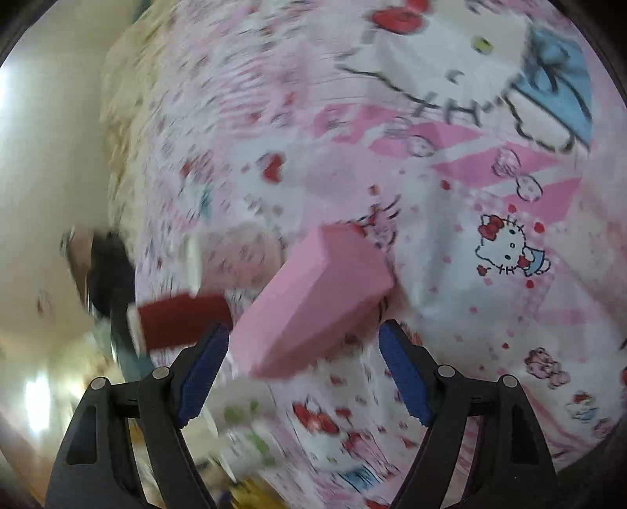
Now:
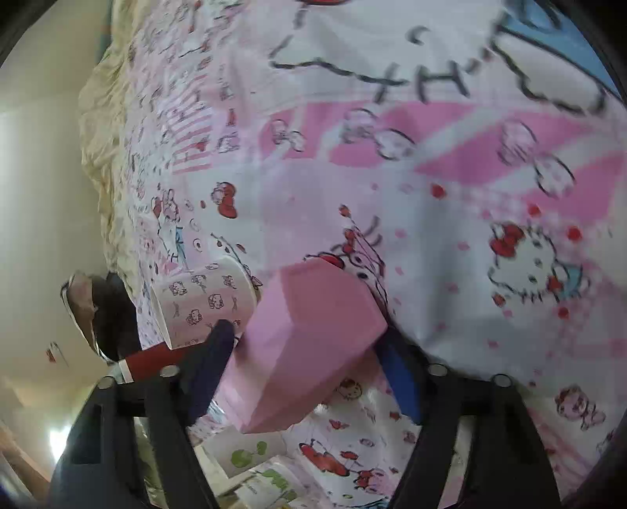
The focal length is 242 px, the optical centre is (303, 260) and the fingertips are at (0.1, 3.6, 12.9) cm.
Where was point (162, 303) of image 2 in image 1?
[200, 248]
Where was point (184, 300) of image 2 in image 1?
[218, 249]
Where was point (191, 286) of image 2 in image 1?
[227, 237]
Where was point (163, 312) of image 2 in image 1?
[200, 255]
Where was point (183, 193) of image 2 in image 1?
[223, 157]
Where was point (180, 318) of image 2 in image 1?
[214, 264]
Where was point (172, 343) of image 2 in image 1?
[202, 286]
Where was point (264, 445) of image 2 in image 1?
[256, 404]
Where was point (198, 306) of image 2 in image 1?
[230, 257]
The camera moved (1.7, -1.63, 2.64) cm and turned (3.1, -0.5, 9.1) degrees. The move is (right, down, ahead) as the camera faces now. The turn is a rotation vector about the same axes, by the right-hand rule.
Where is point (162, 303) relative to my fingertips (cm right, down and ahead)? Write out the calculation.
Same point in image 1: (200, 248)
Lens distortion: too large to triangulate
Estimated depth ~ 13.9 cm
Right of the camera ~ -9.4 cm
Down from the camera ~ 2.9 cm
From the fingertips = (right, down, depth) - fingertips = (-9.4, 2.9, 13.9) - (0.1, 3.6, 12.9) = (-9.5, -0.7, 1.0) cm
Between the fingers? no
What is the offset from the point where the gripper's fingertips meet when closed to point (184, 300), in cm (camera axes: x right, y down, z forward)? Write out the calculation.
Same point in image 1: (218, 249)
Lens distortion: too large to triangulate
Estimated depth ~ 14.7 cm
Right of the camera ~ -8.0 cm
Down from the camera ~ 2.7 cm
From the fingertips = (right, down, depth) - fingertips = (-8.0, 2.7, 14.7) - (0.1, 3.6, 12.9) = (-8.1, -0.9, 1.8) cm
Between the fingers? no
